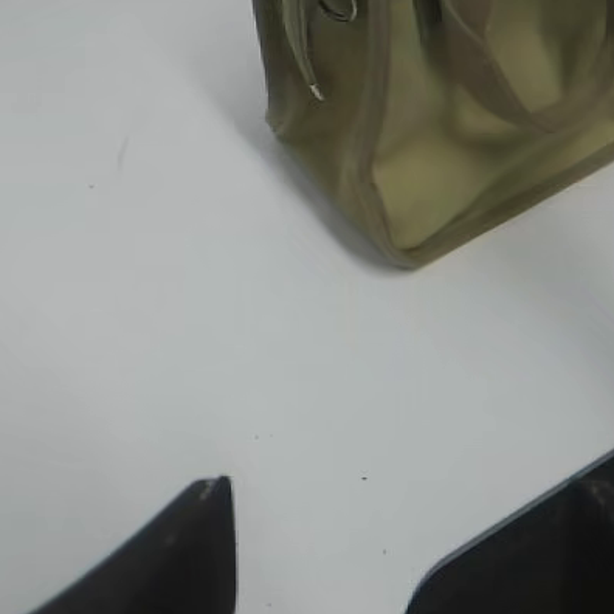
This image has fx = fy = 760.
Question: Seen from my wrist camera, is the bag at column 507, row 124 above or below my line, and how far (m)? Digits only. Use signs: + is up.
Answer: +0.028

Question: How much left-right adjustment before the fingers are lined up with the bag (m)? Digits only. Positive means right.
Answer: +0.064

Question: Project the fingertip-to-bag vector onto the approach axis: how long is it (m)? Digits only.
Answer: 0.334

